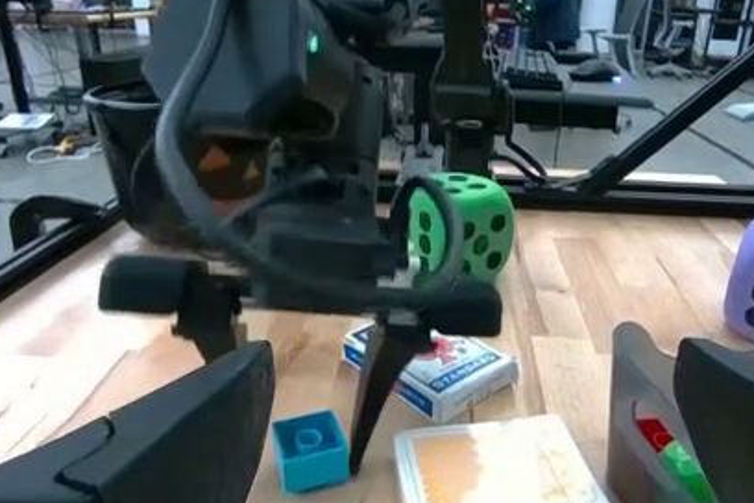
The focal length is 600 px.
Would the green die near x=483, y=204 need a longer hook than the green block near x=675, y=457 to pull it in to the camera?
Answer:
Yes.
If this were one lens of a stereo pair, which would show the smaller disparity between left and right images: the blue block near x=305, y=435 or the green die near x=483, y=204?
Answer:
The green die.
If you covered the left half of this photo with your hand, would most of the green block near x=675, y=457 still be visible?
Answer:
Yes.
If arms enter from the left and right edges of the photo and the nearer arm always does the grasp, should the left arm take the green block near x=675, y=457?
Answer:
No.
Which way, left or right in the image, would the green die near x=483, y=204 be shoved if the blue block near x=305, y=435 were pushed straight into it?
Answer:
Right.
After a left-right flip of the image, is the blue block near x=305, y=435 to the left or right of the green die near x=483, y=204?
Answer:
Right.
